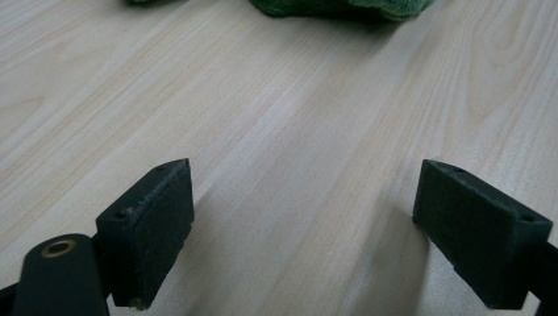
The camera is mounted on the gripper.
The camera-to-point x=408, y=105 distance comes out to 13 cm.
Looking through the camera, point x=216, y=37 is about 15 cm away.
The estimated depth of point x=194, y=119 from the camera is 12 cm.
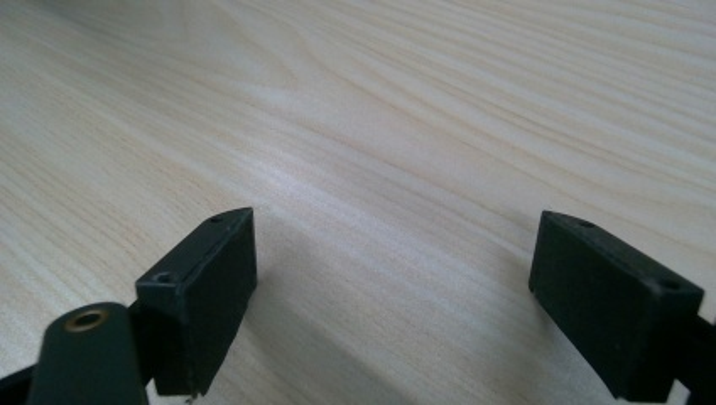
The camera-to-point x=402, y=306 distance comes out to 10 cm.
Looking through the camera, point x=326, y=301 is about 10 cm away.
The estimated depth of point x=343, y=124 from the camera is 13 cm.
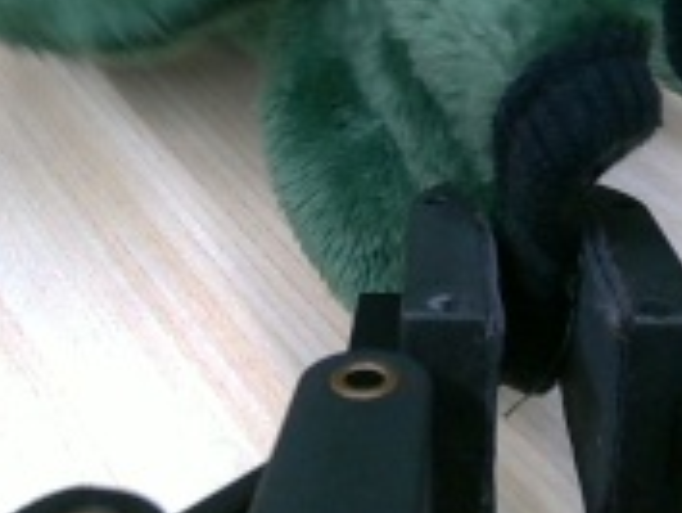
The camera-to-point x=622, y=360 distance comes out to 7 cm.
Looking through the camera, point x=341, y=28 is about 10 cm away.
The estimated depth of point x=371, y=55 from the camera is 9 cm.
